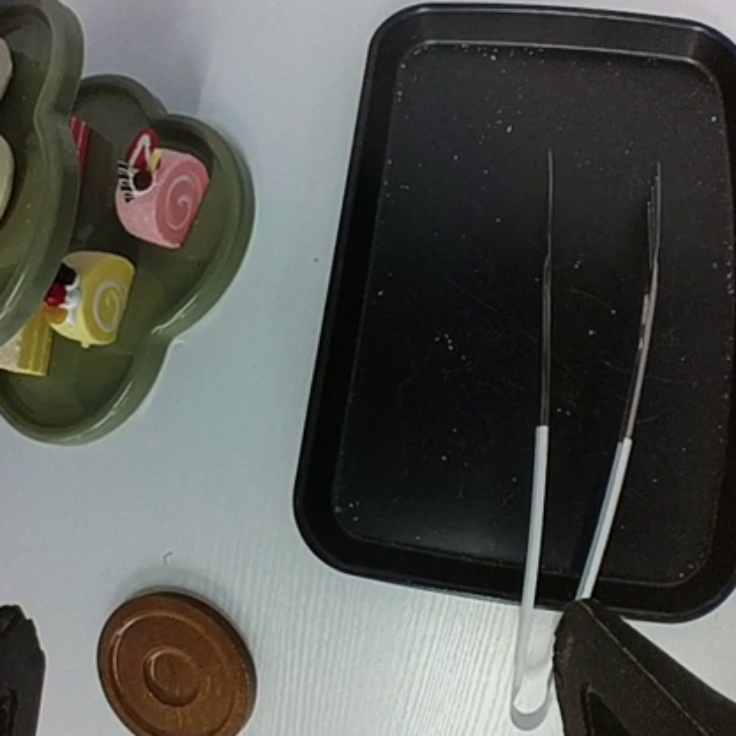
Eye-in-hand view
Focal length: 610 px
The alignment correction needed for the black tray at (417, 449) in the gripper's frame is 6.5 cm right and 10.6 cm down.
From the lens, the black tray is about 31.9 cm away.
